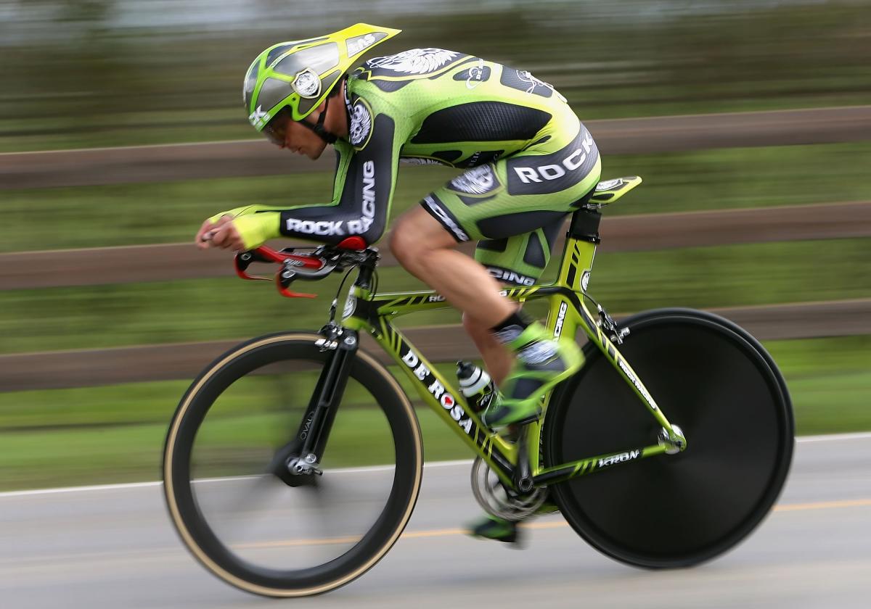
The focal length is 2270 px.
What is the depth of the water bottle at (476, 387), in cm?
739.5
